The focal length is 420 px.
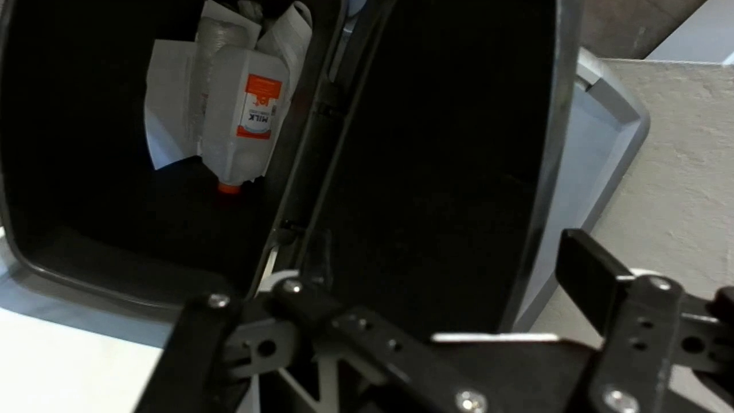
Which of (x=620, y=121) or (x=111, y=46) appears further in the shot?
(x=111, y=46)

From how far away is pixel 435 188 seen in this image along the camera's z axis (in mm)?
257

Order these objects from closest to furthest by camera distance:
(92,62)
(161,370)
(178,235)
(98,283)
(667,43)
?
(161,370), (98,283), (92,62), (178,235), (667,43)

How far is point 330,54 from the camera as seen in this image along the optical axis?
15.61 inches

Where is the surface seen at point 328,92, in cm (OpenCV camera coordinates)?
(-3.9, -11.1, 40.6)

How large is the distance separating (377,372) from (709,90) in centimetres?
52.2

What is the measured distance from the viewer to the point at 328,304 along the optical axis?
0.107 m

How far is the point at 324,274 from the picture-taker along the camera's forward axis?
127 millimetres

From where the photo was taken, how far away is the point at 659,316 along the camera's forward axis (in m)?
0.097

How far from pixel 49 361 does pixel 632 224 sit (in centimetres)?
61.4

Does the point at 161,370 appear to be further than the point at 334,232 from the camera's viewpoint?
No

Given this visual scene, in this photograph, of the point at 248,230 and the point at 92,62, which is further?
the point at 248,230

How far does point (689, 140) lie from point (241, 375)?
503 millimetres

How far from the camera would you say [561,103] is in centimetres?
15.7

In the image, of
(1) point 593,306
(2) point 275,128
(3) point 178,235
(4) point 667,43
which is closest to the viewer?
(1) point 593,306

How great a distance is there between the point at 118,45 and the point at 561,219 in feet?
1.970

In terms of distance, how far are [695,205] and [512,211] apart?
1.149ft

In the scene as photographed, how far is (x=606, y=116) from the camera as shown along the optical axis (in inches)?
16.53

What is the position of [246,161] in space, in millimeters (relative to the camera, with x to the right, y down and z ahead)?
(-210, -79, 718)

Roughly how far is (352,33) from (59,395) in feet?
1.418

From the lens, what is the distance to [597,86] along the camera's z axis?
406 mm

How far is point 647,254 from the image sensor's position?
0.432 meters

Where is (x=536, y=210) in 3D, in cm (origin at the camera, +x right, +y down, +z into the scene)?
(6.2, 0.1, 15.6)
